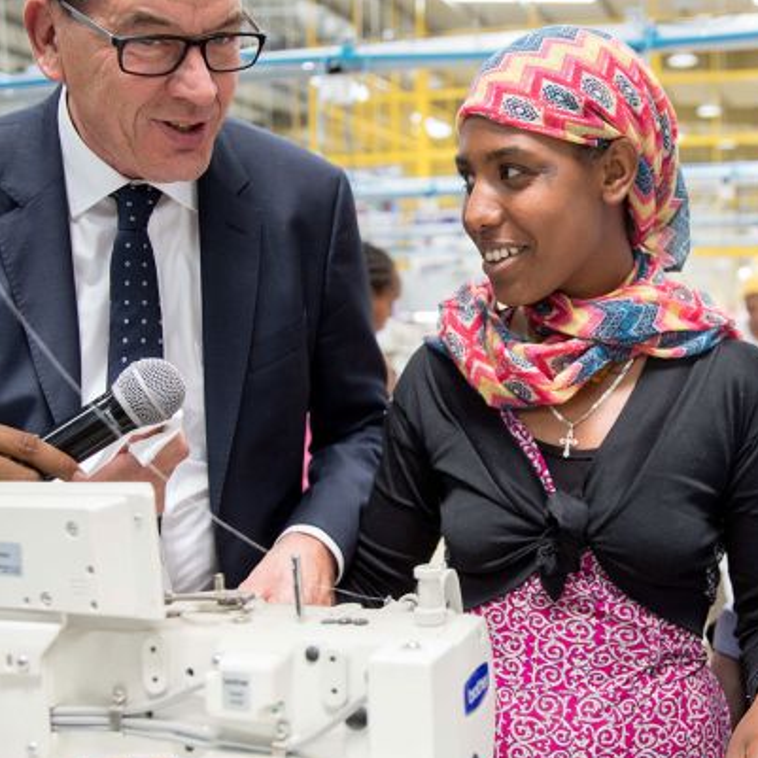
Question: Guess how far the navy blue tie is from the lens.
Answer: 1.30 m.

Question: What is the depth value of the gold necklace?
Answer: 1.20 m.

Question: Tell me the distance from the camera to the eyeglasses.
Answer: 1.22 m.

